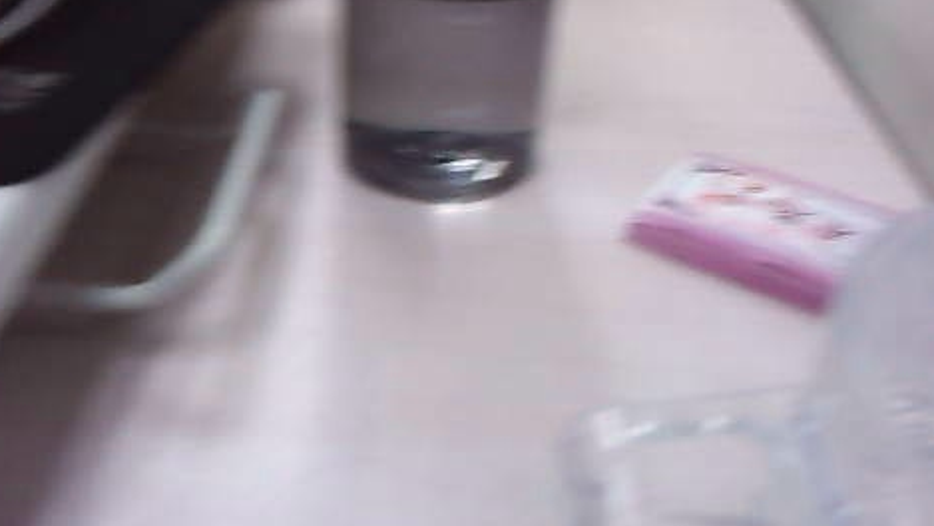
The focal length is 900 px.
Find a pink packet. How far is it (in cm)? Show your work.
Pixel: (761, 224)
Edge pixels: (652, 190), (847, 261)
Size in the image = √((847 − 652)² + (261 − 190)²) = 208 px
Real size ≈ 6.1 cm
Depth = focal length × real size / size in the image = 900 × 6.1 / 208 = 26.4 cm
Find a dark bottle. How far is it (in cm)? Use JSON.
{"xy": [451, 18], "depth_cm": 26.2}
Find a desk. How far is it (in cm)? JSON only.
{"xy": [411, 459], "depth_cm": 20.7}
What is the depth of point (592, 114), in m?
0.35
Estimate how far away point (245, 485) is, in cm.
19.9
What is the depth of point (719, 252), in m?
0.27
